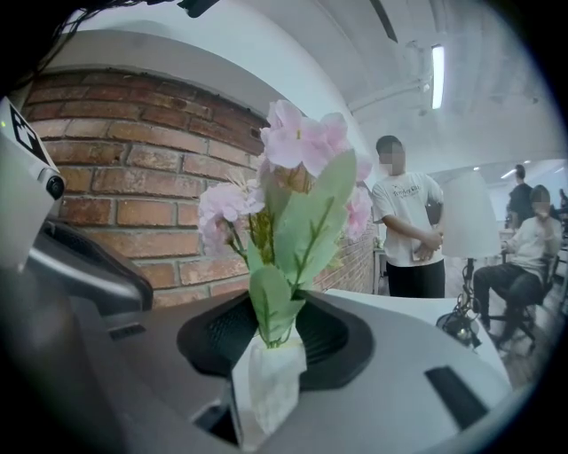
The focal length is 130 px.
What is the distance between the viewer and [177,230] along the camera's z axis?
0.745 ft

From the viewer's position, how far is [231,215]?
110 millimetres

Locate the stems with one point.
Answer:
[261, 232]

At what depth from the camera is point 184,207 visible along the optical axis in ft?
0.787

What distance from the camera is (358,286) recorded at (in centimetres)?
100.8

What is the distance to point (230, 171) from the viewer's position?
32.0 cm

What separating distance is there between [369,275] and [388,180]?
114.0 cm

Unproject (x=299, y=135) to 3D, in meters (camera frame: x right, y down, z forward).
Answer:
(0.014, -0.064, 0.082)

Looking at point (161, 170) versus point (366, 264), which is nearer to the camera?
point (161, 170)

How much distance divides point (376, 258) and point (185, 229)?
2077 mm

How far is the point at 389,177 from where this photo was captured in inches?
28.22

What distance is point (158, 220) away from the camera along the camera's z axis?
0.666 feet

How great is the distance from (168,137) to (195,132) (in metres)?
0.070

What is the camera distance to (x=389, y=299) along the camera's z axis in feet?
1.287

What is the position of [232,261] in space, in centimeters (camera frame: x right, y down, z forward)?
(-11.0, 8.1, 30.4)

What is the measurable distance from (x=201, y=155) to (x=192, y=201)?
11.6cm

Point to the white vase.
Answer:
[268,380]

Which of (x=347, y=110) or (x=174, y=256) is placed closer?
(x=174, y=256)

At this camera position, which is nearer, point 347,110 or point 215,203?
point 215,203
